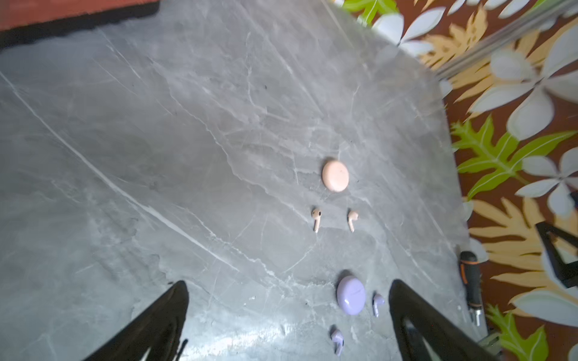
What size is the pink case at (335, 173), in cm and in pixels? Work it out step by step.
Physical size ≈ 5.2 cm
Opposite edges: (334, 192), (336, 159)
Size in pixels = √((336 - 334)² + (192 - 159)²) = 33 px
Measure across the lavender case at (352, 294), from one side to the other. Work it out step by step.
Physical size ≈ 4.8 cm
Opposite edges: (336, 297), (366, 293)
Size in pixels = √((366 - 336)² + (297 - 293)²) = 30 px
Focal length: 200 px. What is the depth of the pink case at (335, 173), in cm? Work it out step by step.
Depth = focal length × physical size / size in pixels = 200 × 5.2 / 33 = 31.5 cm
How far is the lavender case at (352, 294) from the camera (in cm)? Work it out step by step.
Depth = focal length × physical size / size in pixels = 200 × 4.8 / 30 = 32.0 cm
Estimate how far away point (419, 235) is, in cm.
44.3
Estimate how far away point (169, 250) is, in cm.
21.6
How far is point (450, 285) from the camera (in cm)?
46.5
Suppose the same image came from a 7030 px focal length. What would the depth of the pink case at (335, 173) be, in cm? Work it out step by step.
Depth = focal length × physical size / size in pixels = 7030 × 5.2 / 33 = 1107.8 cm
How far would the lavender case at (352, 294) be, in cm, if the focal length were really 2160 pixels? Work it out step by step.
Depth = focal length × physical size / size in pixels = 2160 × 4.8 / 30 = 345.6 cm
